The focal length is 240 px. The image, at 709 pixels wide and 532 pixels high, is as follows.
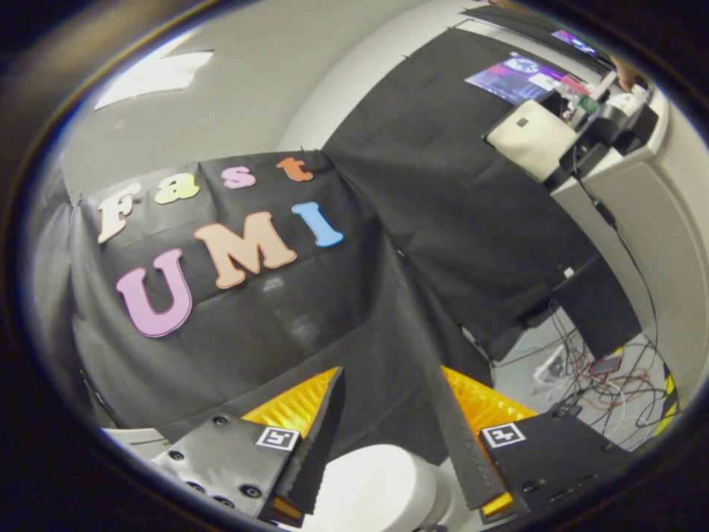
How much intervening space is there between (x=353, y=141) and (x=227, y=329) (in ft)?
4.317

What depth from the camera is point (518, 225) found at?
85.6 centimetres

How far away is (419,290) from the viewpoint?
987 millimetres

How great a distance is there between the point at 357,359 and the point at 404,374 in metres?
0.191

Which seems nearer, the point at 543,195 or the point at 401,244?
the point at 543,195

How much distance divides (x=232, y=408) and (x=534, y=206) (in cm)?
138.8

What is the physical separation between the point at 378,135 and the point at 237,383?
4.732 feet

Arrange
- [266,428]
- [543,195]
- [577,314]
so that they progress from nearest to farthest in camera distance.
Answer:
[266,428], [577,314], [543,195]

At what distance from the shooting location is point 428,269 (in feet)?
3.504

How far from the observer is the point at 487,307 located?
39.55 inches

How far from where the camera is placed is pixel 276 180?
111.3 centimetres

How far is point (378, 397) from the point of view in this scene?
704 mm

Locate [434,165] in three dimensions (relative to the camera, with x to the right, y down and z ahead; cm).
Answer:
(35.2, -54.3, 98.7)

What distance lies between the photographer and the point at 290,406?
0.294ft

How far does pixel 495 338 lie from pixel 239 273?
115.5 cm

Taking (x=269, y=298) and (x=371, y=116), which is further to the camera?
(x=371, y=116)

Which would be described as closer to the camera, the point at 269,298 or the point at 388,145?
the point at 269,298

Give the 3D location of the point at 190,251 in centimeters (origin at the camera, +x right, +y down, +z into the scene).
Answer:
(-60.1, -6.6, 72.9)

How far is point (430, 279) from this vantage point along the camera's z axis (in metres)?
1.055

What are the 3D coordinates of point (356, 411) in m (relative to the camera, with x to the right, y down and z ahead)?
(-0.013, 0.537, 0.649)

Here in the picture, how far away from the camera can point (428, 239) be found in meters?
1.067

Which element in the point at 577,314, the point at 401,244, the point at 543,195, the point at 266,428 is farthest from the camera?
the point at 401,244

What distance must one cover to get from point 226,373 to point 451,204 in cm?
116.1
